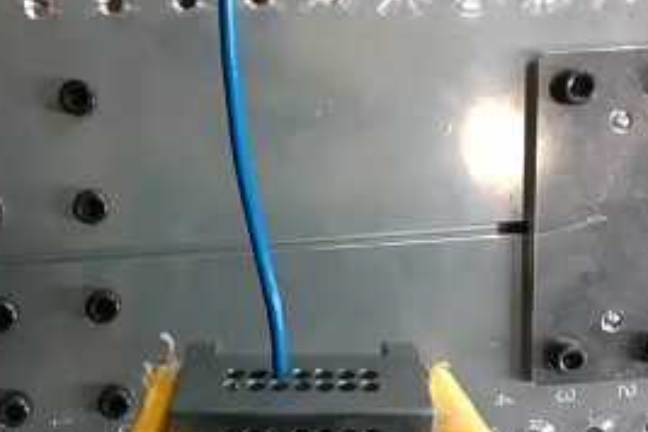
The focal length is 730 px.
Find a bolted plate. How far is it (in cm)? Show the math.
Position in the image: (612, 180)
Edges: (617, 49), (617, 377)
Size in the image = 377 − 49 = 328 px
Actual size ≈ 9.8 cm
Distance = focal length × actual size / size in the image = 730 × 9.8 / 328 = 21.8 cm
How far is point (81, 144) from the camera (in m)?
0.209
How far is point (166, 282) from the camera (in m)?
0.220
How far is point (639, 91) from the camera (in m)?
0.211
